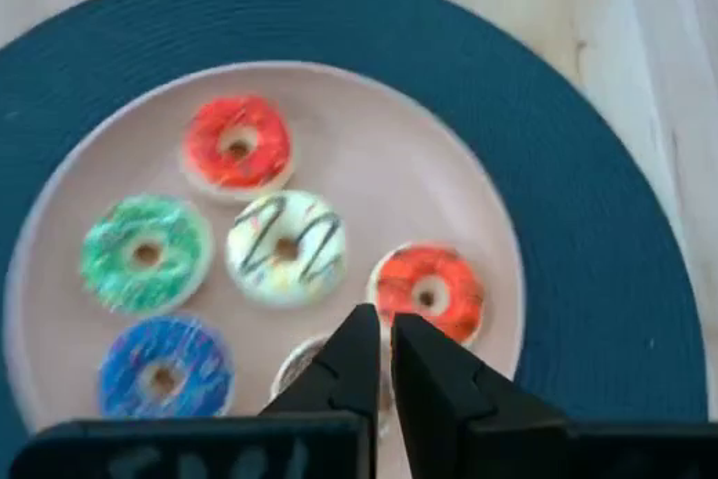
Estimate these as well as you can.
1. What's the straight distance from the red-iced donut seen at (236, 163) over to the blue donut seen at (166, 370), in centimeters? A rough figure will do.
9
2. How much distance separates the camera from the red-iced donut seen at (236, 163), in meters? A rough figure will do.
0.19
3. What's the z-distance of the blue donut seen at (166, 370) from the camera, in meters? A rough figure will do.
0.16
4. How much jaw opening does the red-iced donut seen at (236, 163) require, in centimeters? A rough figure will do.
4
